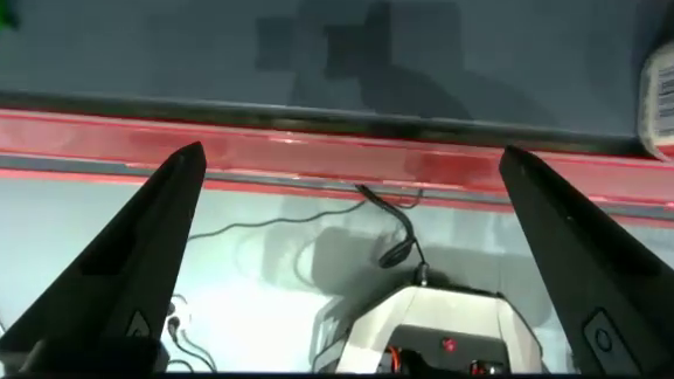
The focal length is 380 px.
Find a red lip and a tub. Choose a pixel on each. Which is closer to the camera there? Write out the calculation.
Red lip: pixel (339, 150), depth ≈ 17.8 cm
Tub: pixel (667, 96), depth ≈ 15.2 cm
Depths: 15.2 < 17.8
Closer: tub
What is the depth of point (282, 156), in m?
0.183
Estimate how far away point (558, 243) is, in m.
0.092
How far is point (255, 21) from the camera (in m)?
0.172
